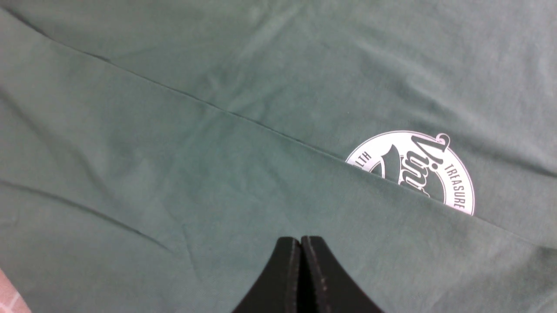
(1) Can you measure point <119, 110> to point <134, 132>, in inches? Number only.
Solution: 0.9
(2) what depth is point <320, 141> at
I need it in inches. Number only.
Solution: 10.1
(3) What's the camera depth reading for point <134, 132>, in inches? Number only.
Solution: 10.9
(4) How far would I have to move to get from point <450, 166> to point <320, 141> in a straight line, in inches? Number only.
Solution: 3.2
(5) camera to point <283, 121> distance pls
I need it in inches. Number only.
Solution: 10.4
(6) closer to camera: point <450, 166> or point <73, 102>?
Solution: point <450, 166>
